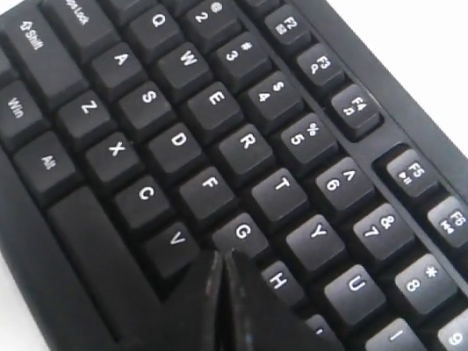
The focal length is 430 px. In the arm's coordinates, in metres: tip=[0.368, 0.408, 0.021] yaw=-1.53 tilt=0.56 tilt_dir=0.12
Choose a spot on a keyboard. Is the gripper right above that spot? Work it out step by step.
Keyboard: at (134, 130)
Where the gripper would land: (223, 301)
Offset right in the image ≈ -0.031 m
Offset up in the image ≈ 0.055 m
Image right, in the arm's axes = (cos(yaw), sin(yaw)) = (cos(-1.53), sin(-1.53)) = (0.041, -0.999)
Image up, in the arm's axes = (-sin(yaw), cos(yaw)) = (0.999, 0.041)
Move = offset right · image right + offset up · image up = -0.031 · (0.041, -0.999) + 0.055 · (0.999, 0.041) = (0.054, 0.033) m
Goal = tip + move = (0.368, 0.408) + (0.054, 0.033) = (0.422, 0.441) m
Length of the move = √(0.054² + 0.033²) = 0.063 m
Lined up (within 0.02 m)? 0.063 ≥ 0.02, so no
